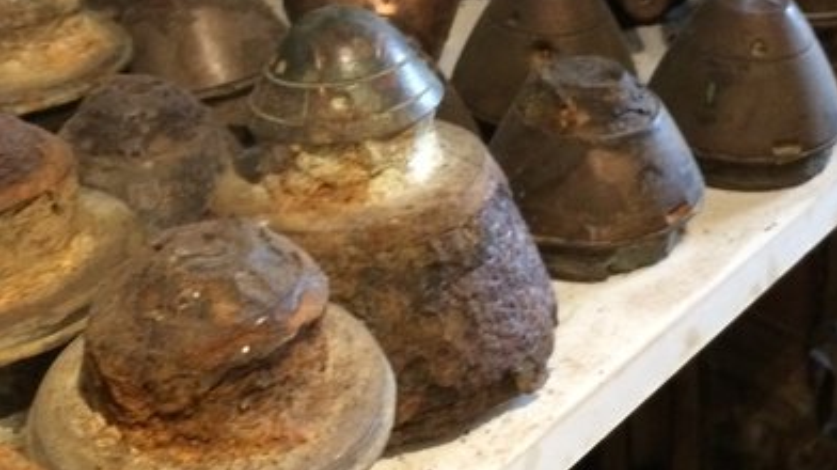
- Which is the more faraway one, the conical metal fuze at x=216, y=428 or pixel x=522, y=462? Use a full sentence.
- From the camera's viewpoint, the farther of the conical metal fuze at x=216, y=428 and pixel x=522, y=462 is pixel x=522, y=462.
- Guess how far the rusted iron object at x=400, y=216 is from the lens. I need it in centimetres. Use a full sentence.
- From the lens, the rusted iron object at x=400, y=216 is about 50.2 cm away.
- Camera-to-pixel x=430, y=441 range in centimetres? Tell me briefly.
- The depth of pixel x=430, y=441 is 51.1 cm.
- is the camera less than 100 cm away from pixel x=274, y=169
Answer yes or no.
- yes
- I want to know how far pixel x=616, y=302 is from the camera. I need it in centimetres. Tell me briefly.
- The range from the camera to pixel x=616, y=302 is 56.5 cm.
- distance the conical metal fuze at x=216, y=428 and the rusted iron object at x=400, y=216
I need it in centimetres. Use a full sentence.
- Taking depth into account, the conical metal fuze at x=216, y=428 and the rusted iron object at x=400, y=216 are 8.0 cm apart.
- Tell me the distance between pixel x=616, y=302 and pixel x=430, y=441. I need it in centimetres. Tell me briefly.
- The distance of pixel x=616, y=302 from pixel x=430, y=441 is about 7.8 cm.
